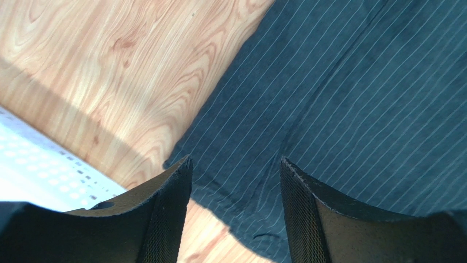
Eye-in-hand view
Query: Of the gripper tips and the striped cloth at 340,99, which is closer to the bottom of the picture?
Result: The gripper tips
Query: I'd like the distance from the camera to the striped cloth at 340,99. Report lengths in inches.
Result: 9.8 inches
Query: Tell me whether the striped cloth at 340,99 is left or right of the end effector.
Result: Right
